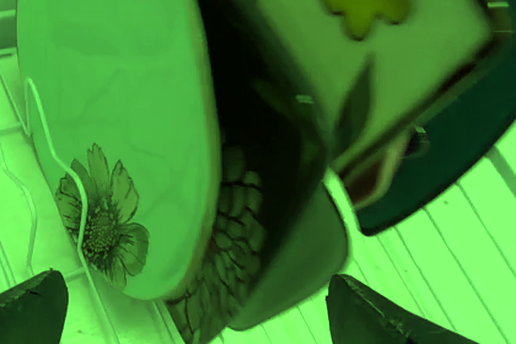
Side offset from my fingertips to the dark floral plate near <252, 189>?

right 2.2 centimetres

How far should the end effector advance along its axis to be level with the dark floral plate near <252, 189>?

approximately 5.7 centimetres

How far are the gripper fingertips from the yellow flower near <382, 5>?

approximately 13.1 centimetres

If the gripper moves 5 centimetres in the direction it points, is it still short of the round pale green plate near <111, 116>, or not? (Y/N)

Y

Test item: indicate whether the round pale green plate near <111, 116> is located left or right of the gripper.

left

